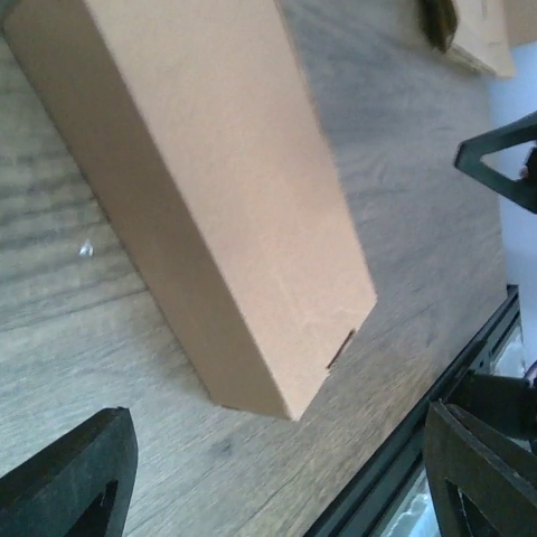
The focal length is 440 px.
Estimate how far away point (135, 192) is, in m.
0.160
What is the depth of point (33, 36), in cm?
14.2
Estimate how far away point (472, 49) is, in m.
0.501
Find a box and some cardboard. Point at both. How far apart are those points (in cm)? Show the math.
Box: pixel (478, 33), depth ≈ 55.1 cm
Cardboard: pixel (177, 101), depth ≈ 14.5 cm
Offset in the image plane ≈ 38.0 cm
Depth offset = 55.1 - 14.5 = 40.6 cm
Total distance = √(offset in the image plane² + depth offset²) = √(38.0² + 40.6²) = 55.6 cm
